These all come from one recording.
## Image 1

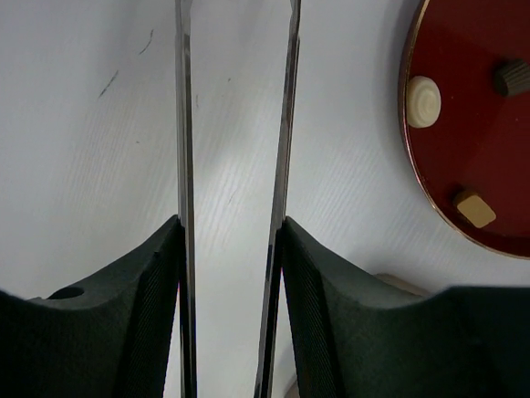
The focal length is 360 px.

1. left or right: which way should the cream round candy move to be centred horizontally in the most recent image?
Left.
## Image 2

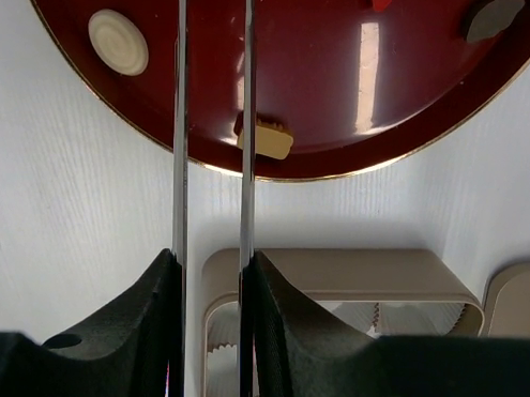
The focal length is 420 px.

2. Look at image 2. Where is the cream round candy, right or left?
Left.
